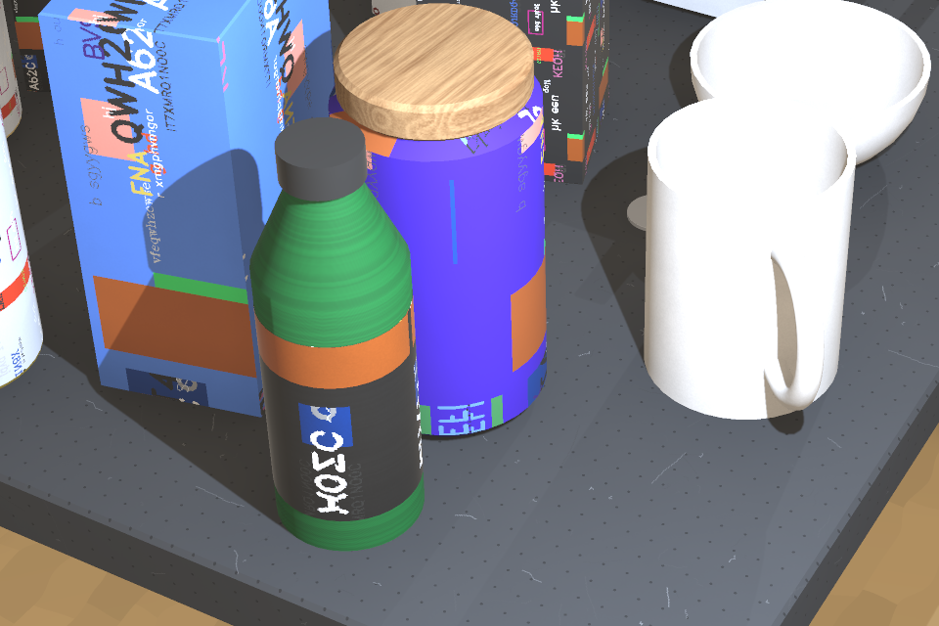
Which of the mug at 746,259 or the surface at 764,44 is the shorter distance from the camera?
the mug at 746,259

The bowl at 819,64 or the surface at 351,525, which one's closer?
the surface at 351,525

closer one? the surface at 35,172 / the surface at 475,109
the surface at 475,109

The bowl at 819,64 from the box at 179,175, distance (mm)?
348 millimetres

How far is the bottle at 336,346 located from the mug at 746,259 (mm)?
161 millimetres

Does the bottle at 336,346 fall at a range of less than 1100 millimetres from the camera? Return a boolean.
true

